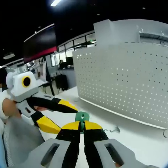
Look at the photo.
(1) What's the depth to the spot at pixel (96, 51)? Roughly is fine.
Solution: 14 inches.
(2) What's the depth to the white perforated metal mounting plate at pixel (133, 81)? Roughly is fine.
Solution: 11 inches.
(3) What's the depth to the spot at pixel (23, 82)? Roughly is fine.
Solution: 5 inches.
